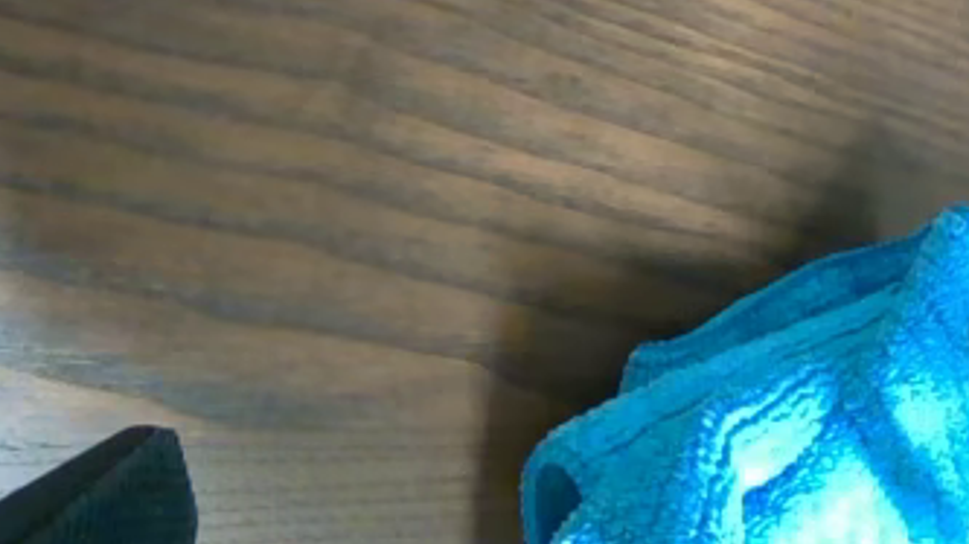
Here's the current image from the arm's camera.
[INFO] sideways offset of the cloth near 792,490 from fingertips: right: 4.1 cm
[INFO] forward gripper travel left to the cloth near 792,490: 6.7 cm
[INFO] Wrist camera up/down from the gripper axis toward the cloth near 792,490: down
